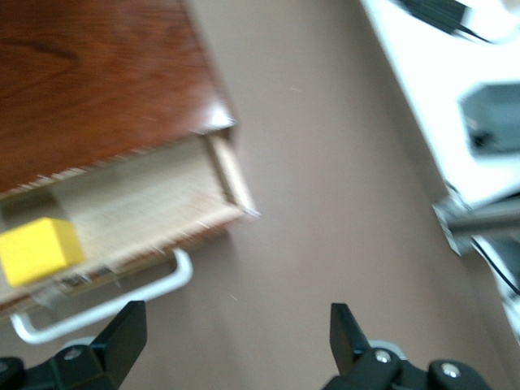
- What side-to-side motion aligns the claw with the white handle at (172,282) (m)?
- 0.078 m to the left
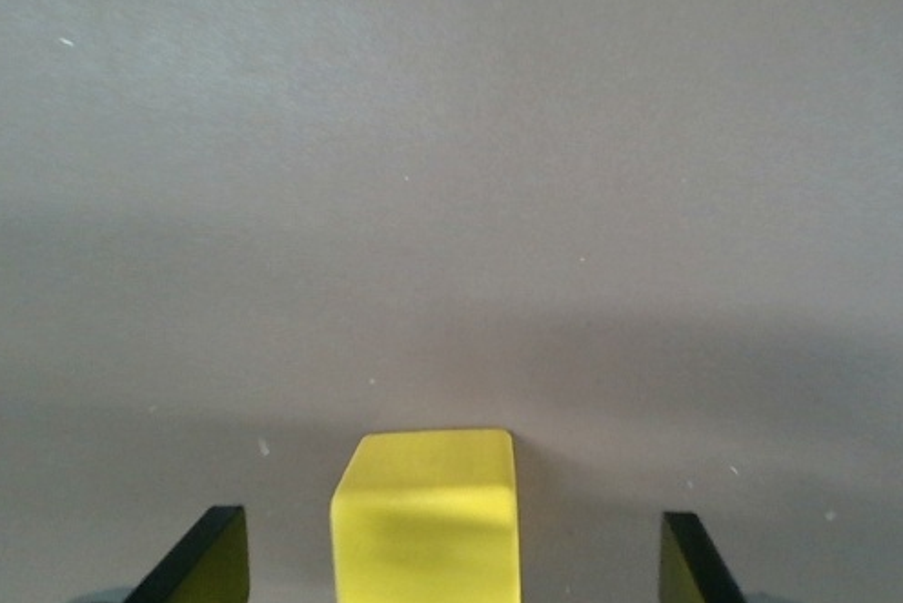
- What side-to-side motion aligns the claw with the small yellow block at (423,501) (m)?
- 0.012 m to the left
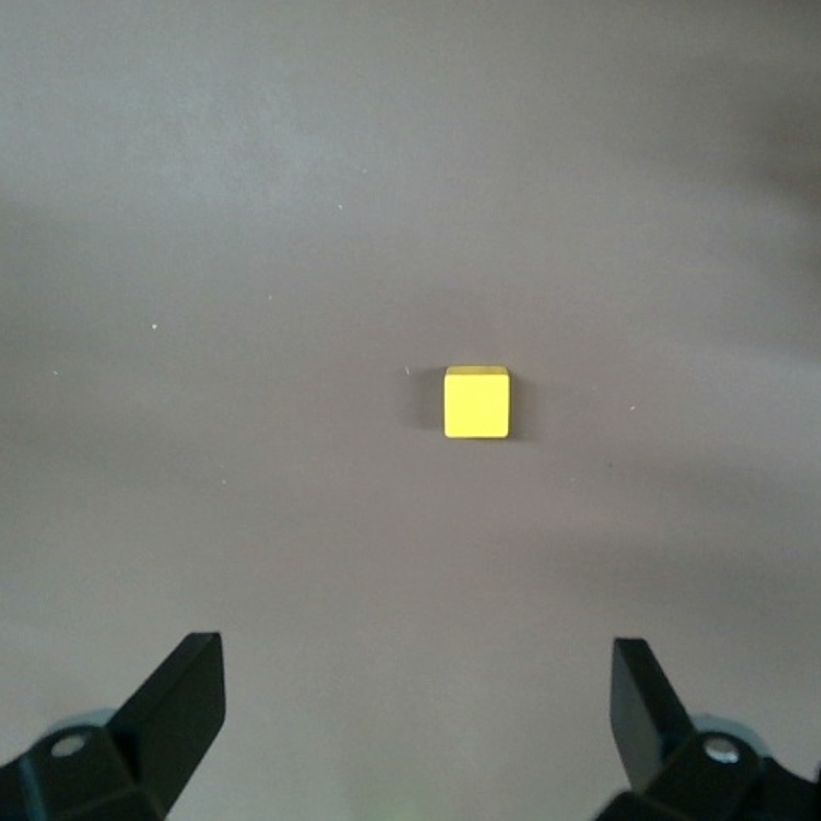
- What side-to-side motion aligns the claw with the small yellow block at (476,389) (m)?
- 0.021 m to the right
